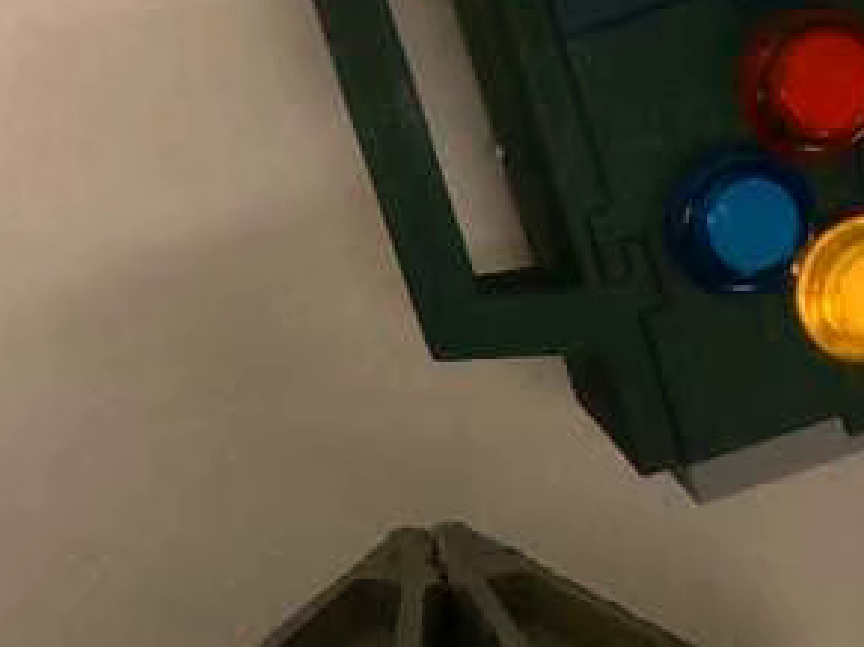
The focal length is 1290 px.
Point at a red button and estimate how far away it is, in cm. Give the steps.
Position in the image: (812, 60)
Endpoints: (813, 16), (813, 146)
Size in pixels = 146 − 16 = 130 px
Actual size ≈ 2.7 cm
Distance = focal length × actual size ÷ size in pixels = 1290 × 2.7 ÷ 130 = 26.8 cm
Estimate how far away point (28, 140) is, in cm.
34.9
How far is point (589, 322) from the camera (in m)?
0.284
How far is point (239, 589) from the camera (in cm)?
38.2
